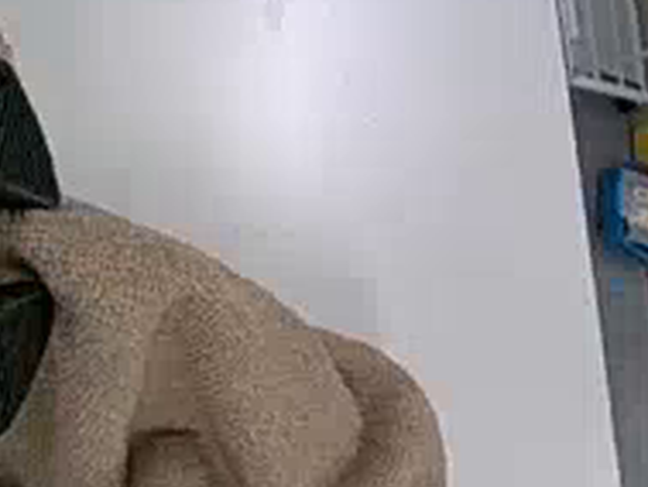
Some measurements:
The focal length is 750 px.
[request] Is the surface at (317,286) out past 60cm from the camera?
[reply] no
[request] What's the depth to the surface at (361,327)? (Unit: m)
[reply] 0.362
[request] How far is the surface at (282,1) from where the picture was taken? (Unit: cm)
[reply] 36.1
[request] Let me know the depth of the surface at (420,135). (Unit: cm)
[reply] 40.7
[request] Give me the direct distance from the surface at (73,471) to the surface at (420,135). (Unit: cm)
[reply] 26.6
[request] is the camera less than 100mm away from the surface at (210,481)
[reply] no
